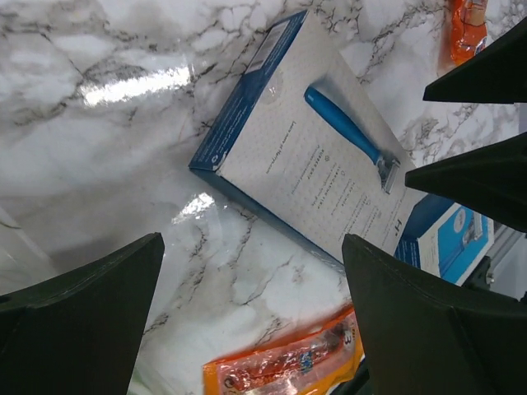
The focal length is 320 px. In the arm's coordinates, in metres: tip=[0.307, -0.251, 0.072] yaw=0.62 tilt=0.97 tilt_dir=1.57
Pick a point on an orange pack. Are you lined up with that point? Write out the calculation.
Orange pack: at (315, 361)
Going straight down, the gripper lands at: (192, 222)
Offset right in the image ≈ 0.087 m
Offset up in the image ≈ -0.117 m
Image right, in the arm's axes = (cos(yaw), sin(yaw)) = (cos(0.62), sin(0.62)) = (0.814, 0.581)
Image up, in the arm's axes = (-sin(yaw), cos(yaw)) = (-0.581, 0.814)
Move = offset right · image right + offset up · image up = 0.087 · (0.814, 0.581) + (-0.117) · (-0.581, 0.814) = (0.139, -0.045) m
Target = tip + move = (0.307, -0.251) + (0.139, -0.045) = (0.446, -0.296) m
Length of the move = √(0.139² + (-0.045)²) = 0.146 m
Lined up (within 0.02 m)? 0.146 ≥ 0.02, so no
